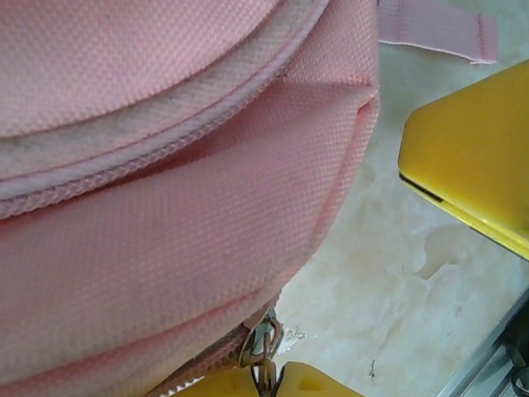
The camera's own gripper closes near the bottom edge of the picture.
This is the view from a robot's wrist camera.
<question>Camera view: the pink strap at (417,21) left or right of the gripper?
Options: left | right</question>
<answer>right</answer>
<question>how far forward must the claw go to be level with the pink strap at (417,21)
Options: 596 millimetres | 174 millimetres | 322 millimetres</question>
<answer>174 millimetres</answer>
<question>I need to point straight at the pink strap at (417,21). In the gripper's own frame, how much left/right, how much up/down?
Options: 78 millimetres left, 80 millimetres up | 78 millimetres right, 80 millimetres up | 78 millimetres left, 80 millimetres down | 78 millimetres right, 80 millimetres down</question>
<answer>78 millimetres right, 80 millimetres up</answer>
